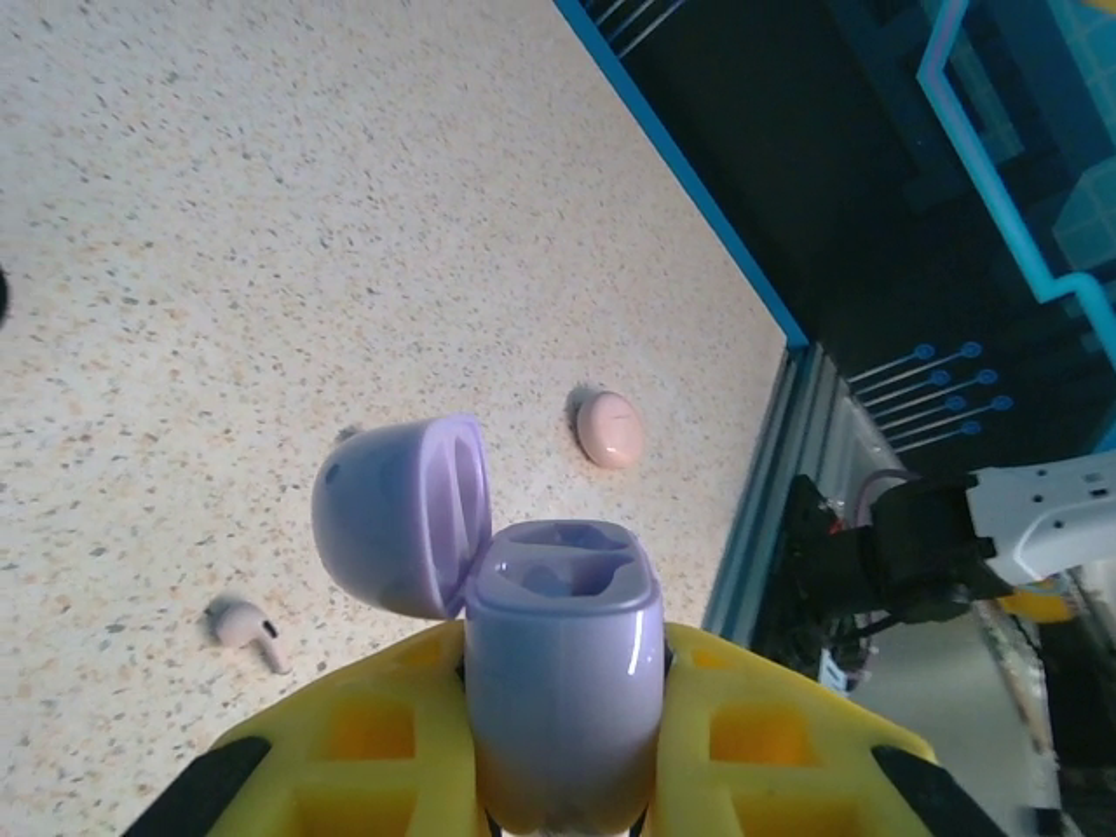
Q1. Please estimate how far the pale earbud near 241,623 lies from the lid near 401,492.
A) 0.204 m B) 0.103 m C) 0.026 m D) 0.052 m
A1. A)

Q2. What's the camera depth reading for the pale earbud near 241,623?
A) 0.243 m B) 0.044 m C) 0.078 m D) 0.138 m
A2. A)

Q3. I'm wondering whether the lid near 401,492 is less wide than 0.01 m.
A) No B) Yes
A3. A)

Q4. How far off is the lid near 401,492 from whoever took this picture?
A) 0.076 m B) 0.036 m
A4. A)

